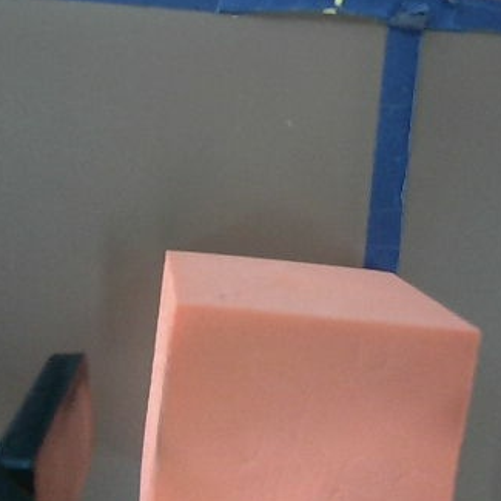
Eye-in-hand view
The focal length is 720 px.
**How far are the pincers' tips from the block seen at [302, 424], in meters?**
approx 0.022 meters

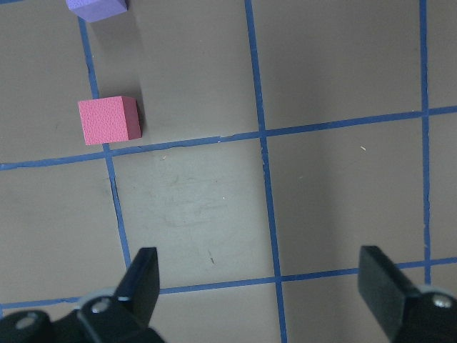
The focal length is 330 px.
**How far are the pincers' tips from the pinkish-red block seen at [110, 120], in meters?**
approx 0.350 meters

